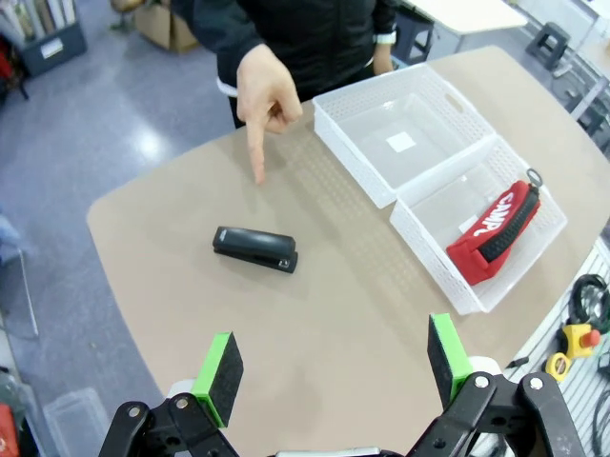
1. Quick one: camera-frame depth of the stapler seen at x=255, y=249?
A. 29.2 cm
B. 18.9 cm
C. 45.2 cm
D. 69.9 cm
C
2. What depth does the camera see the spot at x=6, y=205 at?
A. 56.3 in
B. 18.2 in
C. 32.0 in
A
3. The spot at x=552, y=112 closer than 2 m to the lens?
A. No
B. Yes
B
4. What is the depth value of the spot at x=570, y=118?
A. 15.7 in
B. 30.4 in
B
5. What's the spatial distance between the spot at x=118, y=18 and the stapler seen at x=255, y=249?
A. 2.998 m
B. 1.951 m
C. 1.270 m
A
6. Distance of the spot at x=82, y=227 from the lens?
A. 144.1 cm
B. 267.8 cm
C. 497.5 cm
A
